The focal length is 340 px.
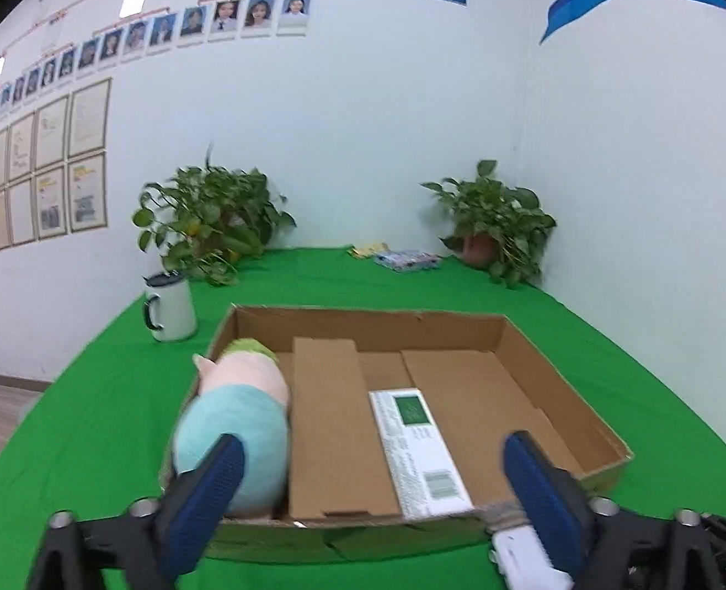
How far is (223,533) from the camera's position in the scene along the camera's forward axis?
216mm

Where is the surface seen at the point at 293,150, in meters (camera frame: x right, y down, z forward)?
(-0.254, -0.537, 1.159)

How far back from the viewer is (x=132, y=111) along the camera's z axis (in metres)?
1.083

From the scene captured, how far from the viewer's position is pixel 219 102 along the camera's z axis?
1.078 m

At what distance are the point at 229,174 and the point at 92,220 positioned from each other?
875mm

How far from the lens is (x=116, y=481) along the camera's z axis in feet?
0.976

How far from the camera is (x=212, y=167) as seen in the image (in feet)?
3.871

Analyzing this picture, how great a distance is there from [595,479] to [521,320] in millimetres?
640

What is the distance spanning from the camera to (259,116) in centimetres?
110.2

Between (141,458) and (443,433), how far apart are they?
0.417 metres

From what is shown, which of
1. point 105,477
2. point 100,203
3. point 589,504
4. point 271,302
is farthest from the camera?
point 100,203

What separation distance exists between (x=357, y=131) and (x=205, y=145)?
589 millimetres

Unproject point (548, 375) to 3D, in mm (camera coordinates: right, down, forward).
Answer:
(288, 118, 460)

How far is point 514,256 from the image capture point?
1148mm

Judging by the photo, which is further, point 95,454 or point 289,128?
point 289,128

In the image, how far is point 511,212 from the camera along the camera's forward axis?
3.669 ft

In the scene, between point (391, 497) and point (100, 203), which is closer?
point (391, 497)

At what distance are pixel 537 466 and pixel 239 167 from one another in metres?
1.332

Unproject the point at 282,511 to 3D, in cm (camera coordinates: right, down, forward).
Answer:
(-7.7, 19.6, 26.0)

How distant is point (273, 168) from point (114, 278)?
3.331 feet

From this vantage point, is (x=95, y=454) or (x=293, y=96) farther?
(x=293, y=96)

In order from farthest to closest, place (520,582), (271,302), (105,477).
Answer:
(271,302) > (105,477) > (520,582)

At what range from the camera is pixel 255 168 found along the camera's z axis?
1.183 meters
